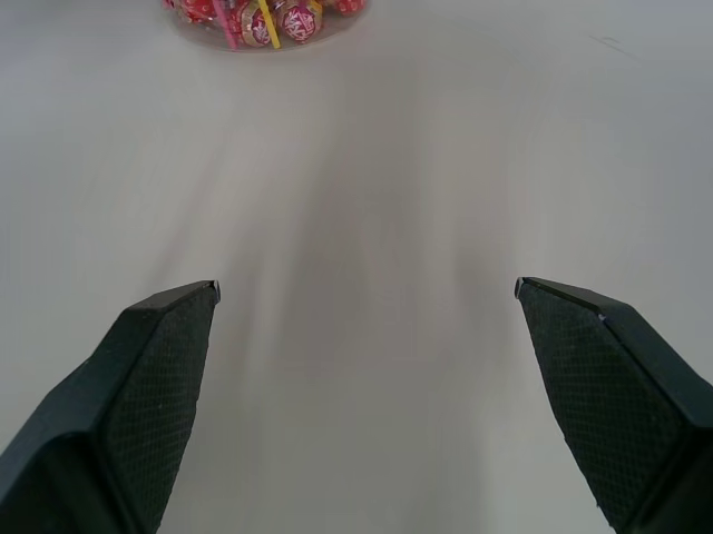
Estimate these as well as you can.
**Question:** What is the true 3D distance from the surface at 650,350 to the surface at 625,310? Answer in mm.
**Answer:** 10 mm

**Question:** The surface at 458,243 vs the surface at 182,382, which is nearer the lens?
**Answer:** The surface at 182,382

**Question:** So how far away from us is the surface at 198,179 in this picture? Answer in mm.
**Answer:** 190 mm

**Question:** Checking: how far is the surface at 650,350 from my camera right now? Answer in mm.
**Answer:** 65 mm

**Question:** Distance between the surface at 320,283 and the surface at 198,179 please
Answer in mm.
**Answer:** 77 mm

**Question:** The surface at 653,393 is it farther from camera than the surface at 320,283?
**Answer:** No

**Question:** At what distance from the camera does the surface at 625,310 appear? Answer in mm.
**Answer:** 73 mm

